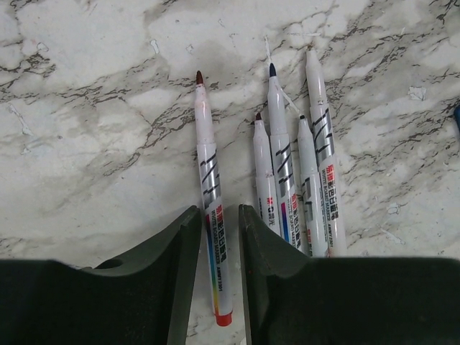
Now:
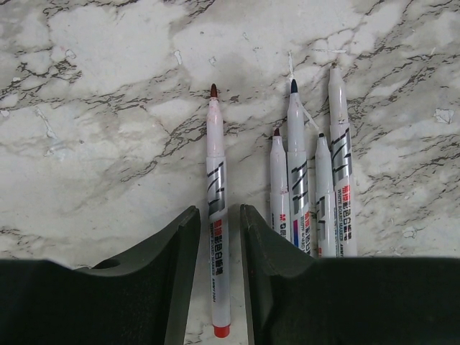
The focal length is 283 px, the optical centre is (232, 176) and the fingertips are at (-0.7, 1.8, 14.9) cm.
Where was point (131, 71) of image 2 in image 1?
[108, 62]
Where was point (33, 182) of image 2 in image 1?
[10, 183]
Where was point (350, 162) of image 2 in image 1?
[332, 142]
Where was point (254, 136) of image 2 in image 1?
[236, 122]
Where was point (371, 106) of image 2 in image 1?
[349, 86]
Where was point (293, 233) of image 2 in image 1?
[281, 215]
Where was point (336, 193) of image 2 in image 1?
[320, 174]
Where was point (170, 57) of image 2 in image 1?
[147, 47]
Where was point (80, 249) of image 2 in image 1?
[65, 249]
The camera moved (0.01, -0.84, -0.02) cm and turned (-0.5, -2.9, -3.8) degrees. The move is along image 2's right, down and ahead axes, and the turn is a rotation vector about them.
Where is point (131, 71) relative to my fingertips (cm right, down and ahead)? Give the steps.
Same point in image 1: (108, 62)
Lens distortion: small
Without the rotation = (108, 62) rotated by (0.5, 2.9, 3.8) degrees = (132, 54)
Shift in y = 54 - 71 = -17 px
Pixels from centre = 54 - 176 = -122 px
Depth = (focal length * move down - pixels from centre * move ahead) / shift = (283 * (-0.84) - (-122) * (-0.02)) / (-17) = (-237.72 - 2.44) / (-17) = -240.16 / (-17) = 14.1 cm
Right of the camera = (x - centre x) * depth / focal length = (131 - 232) * 14.1 / 283 = -5.0 cm
Down from the camera = (y - centre y) * depth / focal length = (71 - 176) * 14.1 / 283 = -5.2 cm
From the fingertips = (right, down, depth) - fingertips = (-5.0, -5.2, 14.1) - (-0.7, 1.8, 14.9) = (-4.3, -7.0, -0.8) cm
Between the fingers? no
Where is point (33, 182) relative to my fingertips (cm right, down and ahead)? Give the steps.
Same point in image 1: (10, 183)
Lens distortion: small, but the parallax is too slight for a reliable depth
Depth by eye ~ 14.3 cm
Right of the camera = (x - centre x) * depth / focal length = (33 - 232) * 14.3 / 283 = -10.1 cm
Down from the camera = (y - centre y) * depth / focal length = (182 - 176) * 14.3 / 283 = 0.3 cm
From the fingertips = (right, down, depth) - fingertips = (-10.1, 0.3, 14.3) - (-0.7, 1.8, 14.9) = (-9.4, -1.5, -0.6) cm
Between the fingers? no
